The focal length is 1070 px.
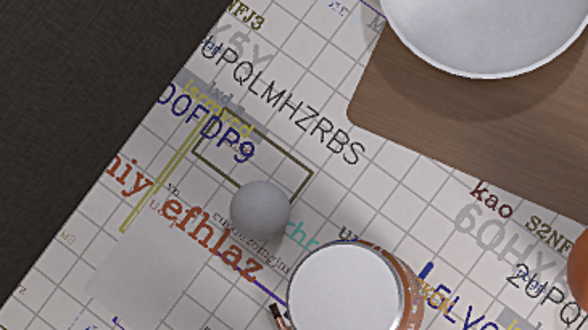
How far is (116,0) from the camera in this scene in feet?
4.059

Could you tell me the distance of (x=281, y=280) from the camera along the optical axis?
721 mm

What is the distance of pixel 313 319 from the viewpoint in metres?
0.592

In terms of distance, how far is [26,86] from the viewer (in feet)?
3.916
